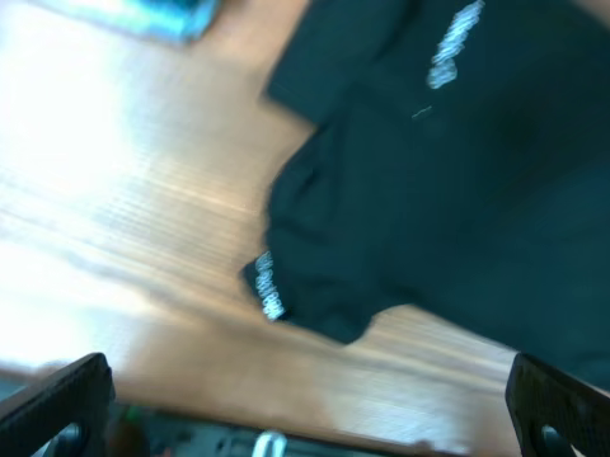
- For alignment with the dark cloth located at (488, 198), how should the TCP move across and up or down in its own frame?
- 202 mm right, 105 mm down
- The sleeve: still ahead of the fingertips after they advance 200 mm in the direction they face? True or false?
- true
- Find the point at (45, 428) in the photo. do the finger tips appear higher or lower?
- higher
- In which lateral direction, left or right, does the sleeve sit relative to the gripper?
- right
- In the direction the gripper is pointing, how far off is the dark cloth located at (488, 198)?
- 372 mm
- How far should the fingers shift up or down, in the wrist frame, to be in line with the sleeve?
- 71 mm up
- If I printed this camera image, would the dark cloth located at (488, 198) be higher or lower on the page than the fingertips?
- higher
